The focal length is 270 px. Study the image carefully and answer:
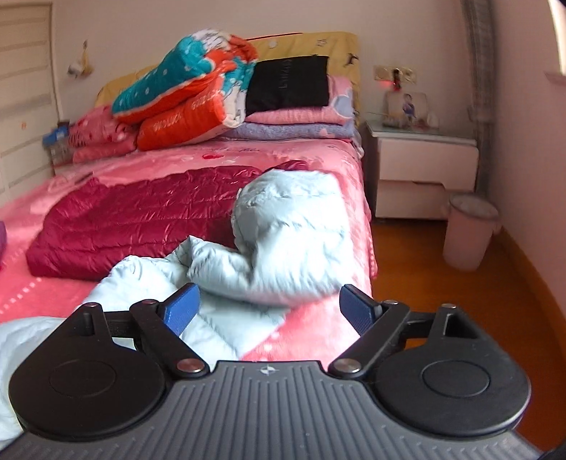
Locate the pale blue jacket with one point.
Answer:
(284,229)

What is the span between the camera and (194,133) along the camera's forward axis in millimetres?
1058

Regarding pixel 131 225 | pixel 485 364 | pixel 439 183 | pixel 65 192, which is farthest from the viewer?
pixel 439 183

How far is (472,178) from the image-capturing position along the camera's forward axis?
1.024m

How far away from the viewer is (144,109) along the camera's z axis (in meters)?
1.028

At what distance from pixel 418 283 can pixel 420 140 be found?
0.606m

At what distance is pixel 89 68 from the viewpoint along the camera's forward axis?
151.0cm

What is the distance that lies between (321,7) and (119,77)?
152.2cm

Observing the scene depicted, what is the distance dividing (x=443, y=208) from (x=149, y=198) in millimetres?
1186

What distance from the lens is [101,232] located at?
0.375 m

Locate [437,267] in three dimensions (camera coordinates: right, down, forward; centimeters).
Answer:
(65.7, 15.9, 99.7)

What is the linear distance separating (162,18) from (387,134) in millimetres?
1655

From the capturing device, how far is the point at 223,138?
1.151 meters

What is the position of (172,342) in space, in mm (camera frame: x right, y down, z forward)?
(-30, 31, 65)

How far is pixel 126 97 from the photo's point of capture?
3.397ft

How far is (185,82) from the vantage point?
880 millimetres

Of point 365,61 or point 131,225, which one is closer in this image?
point 131,225

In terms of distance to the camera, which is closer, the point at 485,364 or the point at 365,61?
the point at 485,364
